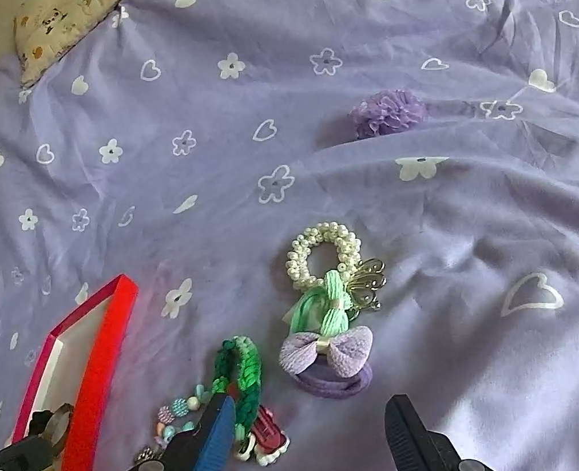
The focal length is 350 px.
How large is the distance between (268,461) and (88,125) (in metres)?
0.603

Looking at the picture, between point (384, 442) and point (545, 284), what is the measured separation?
0.378ft

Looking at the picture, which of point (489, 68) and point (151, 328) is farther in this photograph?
point (489, 68)

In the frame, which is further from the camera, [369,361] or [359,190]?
[359,190]

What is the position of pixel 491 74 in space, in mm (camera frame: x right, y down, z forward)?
(248, -221, 364)

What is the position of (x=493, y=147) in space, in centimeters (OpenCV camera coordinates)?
(16.2, -7.9, 24.7)

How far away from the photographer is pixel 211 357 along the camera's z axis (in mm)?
237

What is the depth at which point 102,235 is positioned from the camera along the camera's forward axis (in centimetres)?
53.0

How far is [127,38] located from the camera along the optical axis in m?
0.498

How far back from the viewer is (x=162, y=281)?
0.353 meters

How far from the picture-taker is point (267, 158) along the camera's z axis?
1.348ft

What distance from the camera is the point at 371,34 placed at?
42.4 centimetres

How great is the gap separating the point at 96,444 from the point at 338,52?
0.536 meters

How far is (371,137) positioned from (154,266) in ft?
0.893

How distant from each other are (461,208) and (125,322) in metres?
0.329

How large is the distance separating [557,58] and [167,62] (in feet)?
1.872

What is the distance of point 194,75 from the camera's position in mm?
509

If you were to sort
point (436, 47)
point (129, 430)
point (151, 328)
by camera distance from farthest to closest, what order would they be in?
point (436, 47)
point (151, 328)
point (129, 430)

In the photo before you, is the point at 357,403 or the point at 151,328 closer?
the point at 357,403

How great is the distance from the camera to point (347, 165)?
0.308 metres

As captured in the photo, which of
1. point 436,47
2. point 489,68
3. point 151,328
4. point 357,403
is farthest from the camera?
point 436,47

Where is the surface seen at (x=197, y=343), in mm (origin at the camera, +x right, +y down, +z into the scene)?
(-72, 81, 256)

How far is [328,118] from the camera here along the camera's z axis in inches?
16.27
